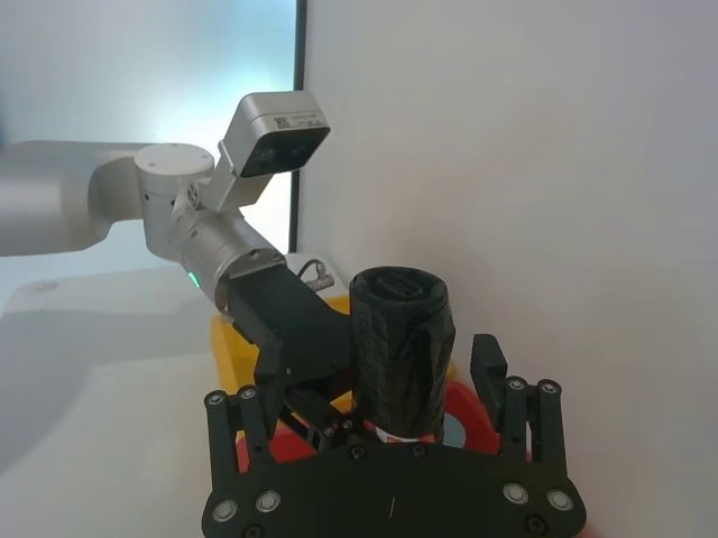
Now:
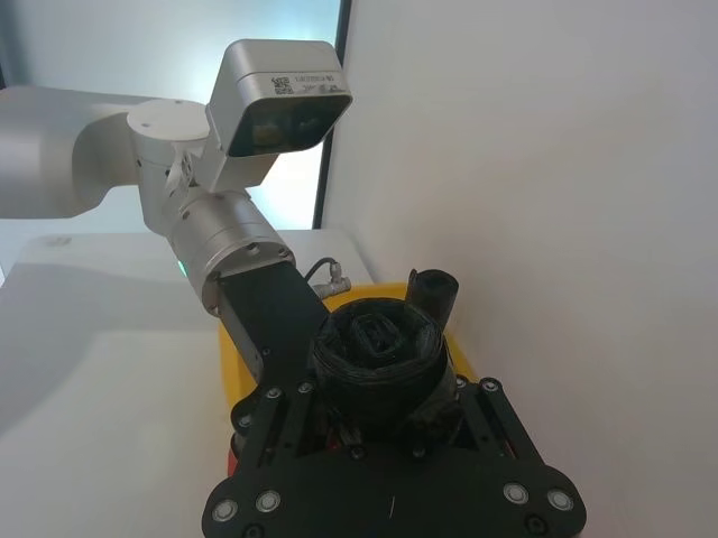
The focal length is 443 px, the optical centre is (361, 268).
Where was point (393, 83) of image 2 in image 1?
[350, 113]
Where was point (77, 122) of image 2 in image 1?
[87, 167]
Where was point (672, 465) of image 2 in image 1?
[615, 398]
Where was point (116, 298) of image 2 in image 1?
[110, 333]
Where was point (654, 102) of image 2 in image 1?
[562, 110]
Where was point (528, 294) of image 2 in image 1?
[488, 280]
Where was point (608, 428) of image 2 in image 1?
[565, 381]
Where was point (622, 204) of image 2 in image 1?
[549, 193]
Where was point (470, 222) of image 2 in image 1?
[432, 226]
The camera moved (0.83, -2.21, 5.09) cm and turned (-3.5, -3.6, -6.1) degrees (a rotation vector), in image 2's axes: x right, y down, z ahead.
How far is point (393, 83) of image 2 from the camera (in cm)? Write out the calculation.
Same point in image 1: (350, 113)
Lens distortion: small
Corrected for the turn = (350, 113) rotated by (3.5, 3.6, 6.1) degrees = (396, 83)
Shift in x = 396 - 393 = 3 px, too small to triangulate
Estimated depth ≈ 62.1 cm
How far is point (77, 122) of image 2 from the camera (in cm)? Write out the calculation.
Same point in image 1: (87, 167)
Lens distortion: small
Corrected for the turn = (87, 167) rotated by (3.5, 3.6, 6.1) degrees = (133, 115)
Shift in x = 133 - 77 = 56 px
Pixels from centre = 133 - 361 = -228 px
Depth = (focal length × move right - pixels from centre × move ahead) / shift = (443 × 0.83 - (-228) × 5.09) / 56 = (367.69 - (-1160.52)) / 56 = 1528.21 / 56 = 27.3 cm
